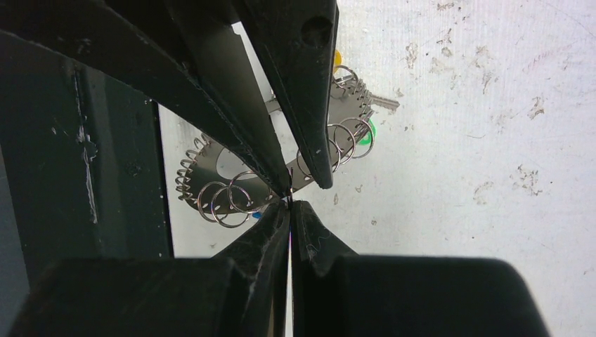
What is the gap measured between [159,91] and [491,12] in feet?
1.002

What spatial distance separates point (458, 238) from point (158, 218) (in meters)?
0.294

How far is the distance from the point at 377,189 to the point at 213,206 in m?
0.178

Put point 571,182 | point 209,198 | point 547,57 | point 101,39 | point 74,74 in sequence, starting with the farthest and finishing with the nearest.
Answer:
point 571,182, point 547,57, point 74,74, point 209,198, point 101,39

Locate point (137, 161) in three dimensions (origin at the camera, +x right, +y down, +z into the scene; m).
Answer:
(-0.143, -0.006, 0.274)

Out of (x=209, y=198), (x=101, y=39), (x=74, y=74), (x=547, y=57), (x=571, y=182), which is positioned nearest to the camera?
(x=101, y=39)

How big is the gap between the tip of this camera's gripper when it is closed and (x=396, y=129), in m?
0.173

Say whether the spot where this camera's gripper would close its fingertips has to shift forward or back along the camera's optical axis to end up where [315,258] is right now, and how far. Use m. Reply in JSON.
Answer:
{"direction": "back", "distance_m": 0.073}

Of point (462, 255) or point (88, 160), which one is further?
point (462, 255)

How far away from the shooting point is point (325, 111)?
0.322 feet

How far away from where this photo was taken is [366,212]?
0.966 feet

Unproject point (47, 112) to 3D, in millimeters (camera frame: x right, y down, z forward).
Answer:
(-216, -48, 262)

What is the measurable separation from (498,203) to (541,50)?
0.147 metres

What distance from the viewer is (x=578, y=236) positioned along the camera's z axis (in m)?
0.312

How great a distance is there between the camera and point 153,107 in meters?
0.268

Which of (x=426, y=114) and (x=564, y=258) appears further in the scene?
(x=564, y=258)

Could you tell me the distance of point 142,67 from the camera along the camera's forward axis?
0.073 metres

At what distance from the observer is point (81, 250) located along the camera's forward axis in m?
0.285

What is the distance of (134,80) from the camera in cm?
7.6

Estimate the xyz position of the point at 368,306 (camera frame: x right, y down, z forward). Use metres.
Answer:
(0.007, 0.014, 0.030)

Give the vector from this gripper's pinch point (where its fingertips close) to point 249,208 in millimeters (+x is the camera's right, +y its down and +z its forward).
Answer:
(-21, 3, 10)

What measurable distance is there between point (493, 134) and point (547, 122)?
54 millimetres

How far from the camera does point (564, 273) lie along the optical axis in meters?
0.319

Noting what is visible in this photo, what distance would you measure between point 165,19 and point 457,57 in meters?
0.281

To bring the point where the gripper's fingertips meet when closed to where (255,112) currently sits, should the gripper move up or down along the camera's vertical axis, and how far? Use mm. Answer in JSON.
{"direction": "up", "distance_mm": 38}

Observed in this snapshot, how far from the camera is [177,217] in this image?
285 mm

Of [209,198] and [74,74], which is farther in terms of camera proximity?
[74,74]
